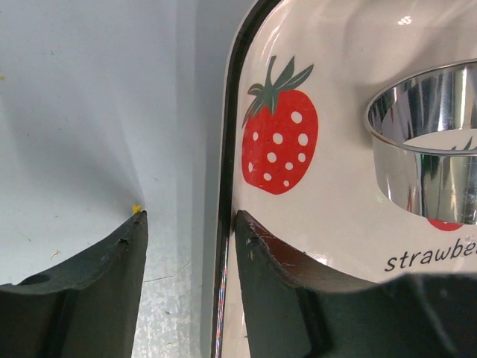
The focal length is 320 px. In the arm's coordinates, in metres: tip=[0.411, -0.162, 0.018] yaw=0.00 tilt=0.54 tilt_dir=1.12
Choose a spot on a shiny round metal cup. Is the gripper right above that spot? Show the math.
Shiny round metal cup: pixel (446, 184)
Going straight down, the gripper lands at: (184, 212)
Offset right in the picture ≈ 0.084 m
Offset up in the picture ≈ 0.028 m
Picture right, in the arm's axes = (cos(yaw), sin(yaw)) = (cos(0.00), sin(0.00)) = (1.000, 0.000)
Picture up, in the arm's axes = (-sin(yaw), cos(yaw)) = (0.000, 1.000)
Move = offset right × picture right + offset up × picture up = 0.084 × (1.000, 0.000) + 0.028 × (0.000, 1.000) = (0.084, 0.028) m
Goal = tip + move = (0.411, -0.162) + (0.084, 0.028) = (0.495, -0.134) m
Distance to move = √(0.084² + 0.028²) = 0.089 m
Lined up (within 0.02 m)? 0.089 ≥ 0.02, so no
